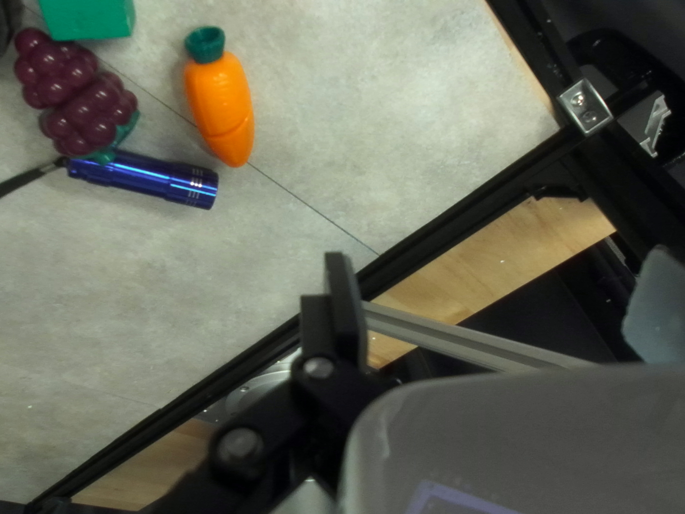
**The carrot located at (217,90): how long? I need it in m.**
about 0.078 m

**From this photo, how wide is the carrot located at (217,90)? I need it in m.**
about 0.033 m

